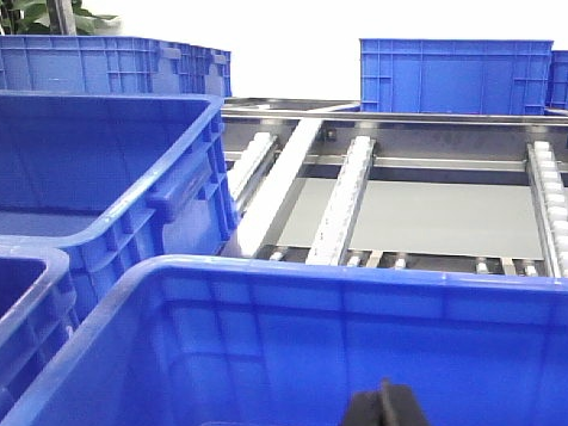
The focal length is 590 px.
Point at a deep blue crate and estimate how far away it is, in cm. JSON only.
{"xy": [430, 76], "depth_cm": 137.7}
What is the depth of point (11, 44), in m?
1.429
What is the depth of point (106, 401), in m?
0.359
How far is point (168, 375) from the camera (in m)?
0.439
